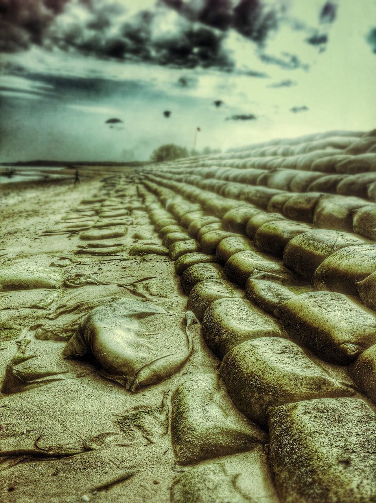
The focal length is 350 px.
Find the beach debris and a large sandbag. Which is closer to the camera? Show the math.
Beach debris: at (132, 341), depth ~ 162.0 cm
Large sandbag: at (273, 377), depth ~ 123.4 cm
Depths: 123.4 < 162.0
Closer to the camera: large sandbag
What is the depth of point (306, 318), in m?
1.466
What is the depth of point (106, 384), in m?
1.459
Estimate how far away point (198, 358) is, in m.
1.614
